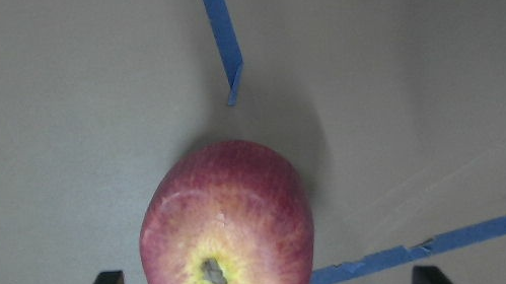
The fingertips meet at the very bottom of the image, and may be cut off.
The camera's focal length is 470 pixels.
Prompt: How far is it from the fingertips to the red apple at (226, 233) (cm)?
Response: 2.2 centimeters.

